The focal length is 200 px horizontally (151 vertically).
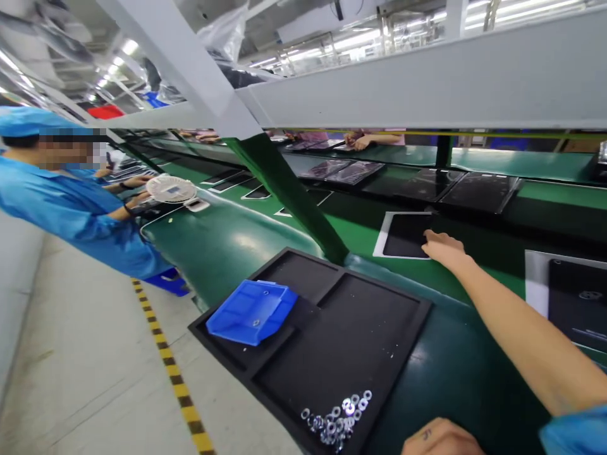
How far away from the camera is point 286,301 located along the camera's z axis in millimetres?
460

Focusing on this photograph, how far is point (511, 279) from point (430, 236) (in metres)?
0.211

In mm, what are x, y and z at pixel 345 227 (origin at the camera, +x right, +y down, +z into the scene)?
(130, -2, 649)

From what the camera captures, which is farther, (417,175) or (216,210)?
(216,210)

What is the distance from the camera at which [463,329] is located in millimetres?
287

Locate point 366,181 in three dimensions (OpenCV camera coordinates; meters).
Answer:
(0.259, -0.265, 0.820)

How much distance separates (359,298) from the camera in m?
0.414

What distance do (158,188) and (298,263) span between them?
0.886m

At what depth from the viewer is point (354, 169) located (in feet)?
3.024

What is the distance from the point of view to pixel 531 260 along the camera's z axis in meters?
0.299

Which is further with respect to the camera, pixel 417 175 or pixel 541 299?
pixel 417 175

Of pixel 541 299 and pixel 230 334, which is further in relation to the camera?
pixel 230 334

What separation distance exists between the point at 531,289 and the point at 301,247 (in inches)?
22.77

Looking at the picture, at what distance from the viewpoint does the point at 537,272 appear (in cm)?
27.8

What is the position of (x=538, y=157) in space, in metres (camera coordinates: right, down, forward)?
(2.171, -0.919, 1.232)

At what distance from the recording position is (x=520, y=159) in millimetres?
1366

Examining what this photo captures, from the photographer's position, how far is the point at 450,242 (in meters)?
0.358

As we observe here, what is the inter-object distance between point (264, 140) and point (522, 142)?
250.2 cm

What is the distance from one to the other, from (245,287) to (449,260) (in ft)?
1.510

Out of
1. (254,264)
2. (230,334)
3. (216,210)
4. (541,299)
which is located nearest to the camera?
(541,299)

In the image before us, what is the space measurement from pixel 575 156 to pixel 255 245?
2647 millimetres

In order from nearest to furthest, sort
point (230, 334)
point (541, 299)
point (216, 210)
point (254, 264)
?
point (541, 299) < point (230, 334) < point (254, 264) < point (216, 210)

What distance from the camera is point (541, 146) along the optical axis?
46.78 inches
